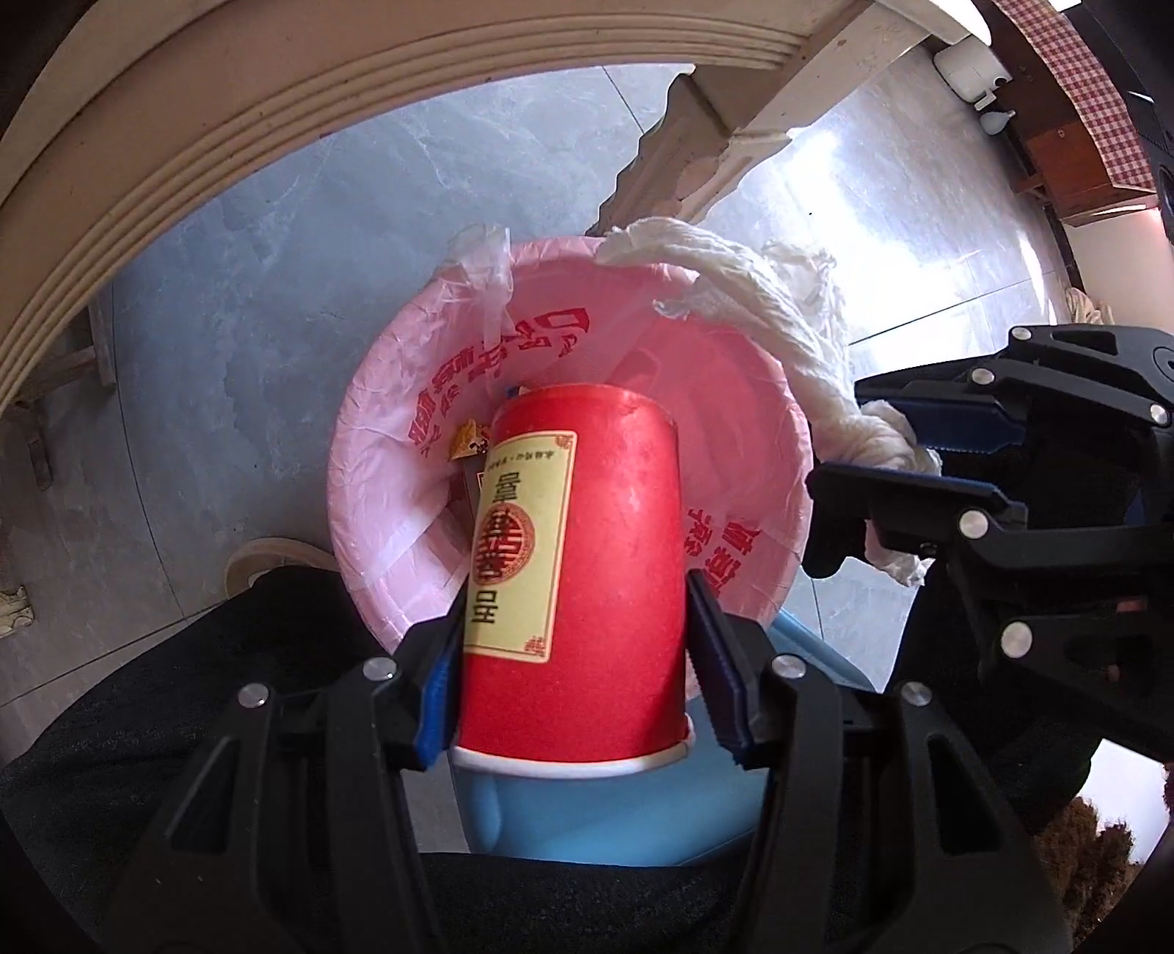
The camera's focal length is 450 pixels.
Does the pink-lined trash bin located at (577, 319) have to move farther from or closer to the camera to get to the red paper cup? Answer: closer
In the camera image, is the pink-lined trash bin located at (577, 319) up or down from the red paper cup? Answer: up
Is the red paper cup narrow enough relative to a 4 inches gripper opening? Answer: yep
